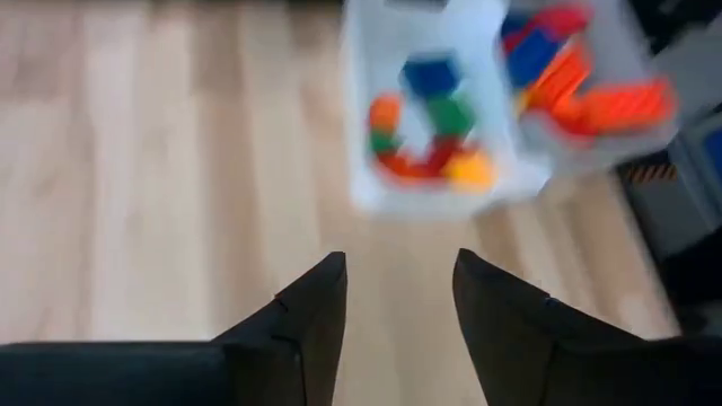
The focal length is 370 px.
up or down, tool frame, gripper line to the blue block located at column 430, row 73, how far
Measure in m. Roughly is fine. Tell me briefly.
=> 0.06 m up in the tool frame.
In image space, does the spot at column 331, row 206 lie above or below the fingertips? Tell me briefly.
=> The spot at column 331, row 206 appears above the fingertips in the picture.
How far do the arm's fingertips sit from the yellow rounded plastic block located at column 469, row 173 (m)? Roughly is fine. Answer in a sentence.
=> Distance is 0.23 m.
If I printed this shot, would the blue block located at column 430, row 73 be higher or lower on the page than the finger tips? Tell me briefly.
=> In the shot, the blue block located at column 430, row 73 appears higher than the finger tips.
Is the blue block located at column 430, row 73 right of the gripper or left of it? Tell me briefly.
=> Right, that's it.
